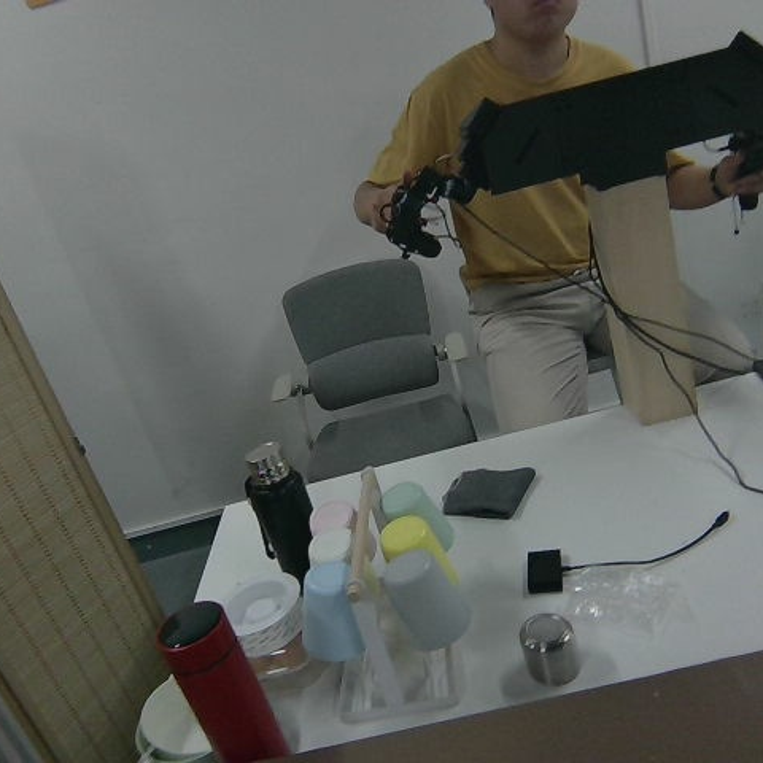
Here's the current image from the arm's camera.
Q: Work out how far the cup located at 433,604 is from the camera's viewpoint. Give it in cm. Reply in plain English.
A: In this image, the depth of the cup located at 433,604 is roughly 76.3 cm.
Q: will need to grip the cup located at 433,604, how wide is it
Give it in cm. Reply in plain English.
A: The cup located at 433,604 is roughly 6.4 cm across.
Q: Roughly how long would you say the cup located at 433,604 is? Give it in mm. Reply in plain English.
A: The object referred to as the cup located at 433,604 is roughly 105 mm long.
